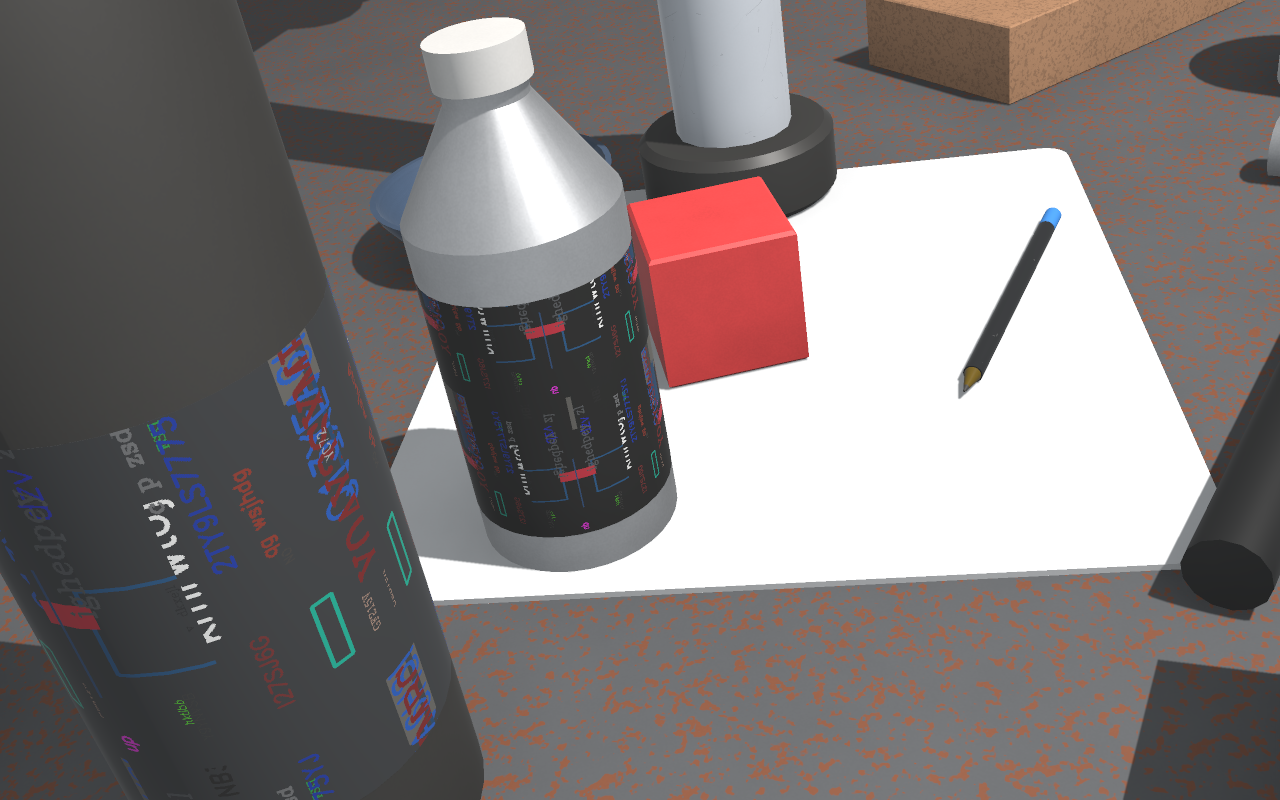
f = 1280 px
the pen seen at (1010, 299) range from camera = 50.9 cm
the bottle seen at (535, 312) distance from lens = 36.9 cm
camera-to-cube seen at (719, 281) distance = 48.3 cm
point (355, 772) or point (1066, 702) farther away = point (1066, 702)
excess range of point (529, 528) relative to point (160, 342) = 18.0 cm
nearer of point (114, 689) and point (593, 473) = point (114, 689)
